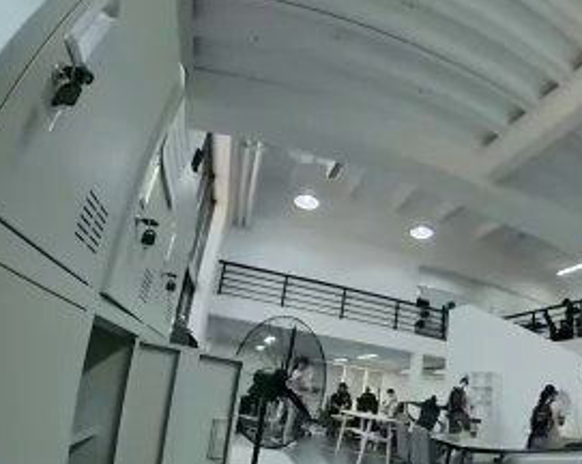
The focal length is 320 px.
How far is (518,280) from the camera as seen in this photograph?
4903 millimetres

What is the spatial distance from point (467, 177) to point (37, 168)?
2.125 metres

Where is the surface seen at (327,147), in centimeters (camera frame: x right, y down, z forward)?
(20.2, -48.2, 188.1)

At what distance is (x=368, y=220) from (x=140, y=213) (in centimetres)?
498.3

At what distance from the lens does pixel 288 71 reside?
5.983ft

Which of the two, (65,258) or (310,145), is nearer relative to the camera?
(65,258)

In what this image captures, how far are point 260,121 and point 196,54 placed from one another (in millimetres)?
537

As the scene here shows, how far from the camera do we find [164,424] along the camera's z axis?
582mm

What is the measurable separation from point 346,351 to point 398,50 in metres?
4.264

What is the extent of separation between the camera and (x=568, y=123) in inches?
54.71

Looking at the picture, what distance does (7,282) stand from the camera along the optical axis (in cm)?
22.9

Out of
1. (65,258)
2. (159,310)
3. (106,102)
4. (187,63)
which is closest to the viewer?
(65,258)

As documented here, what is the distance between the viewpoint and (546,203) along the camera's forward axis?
81.92 inches

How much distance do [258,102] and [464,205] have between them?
143.1 centimetres

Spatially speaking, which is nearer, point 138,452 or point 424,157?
point 138,452

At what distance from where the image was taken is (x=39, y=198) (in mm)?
272

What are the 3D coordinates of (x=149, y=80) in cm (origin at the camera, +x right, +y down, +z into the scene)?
(-21.1, -24.1, 48.4)

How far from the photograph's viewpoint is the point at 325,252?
17.544 ft

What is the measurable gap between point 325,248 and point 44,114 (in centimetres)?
517.9

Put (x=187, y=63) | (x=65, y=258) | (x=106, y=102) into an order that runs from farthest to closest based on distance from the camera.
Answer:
(x=187, y=63) > (x=106, y=102) > (x=65, y=258)

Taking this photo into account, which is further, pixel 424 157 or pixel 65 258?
pixel 424 157

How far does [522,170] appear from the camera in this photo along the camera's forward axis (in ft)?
6.380

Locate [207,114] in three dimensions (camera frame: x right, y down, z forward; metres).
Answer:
(-0.448, -0.652, 1.801)
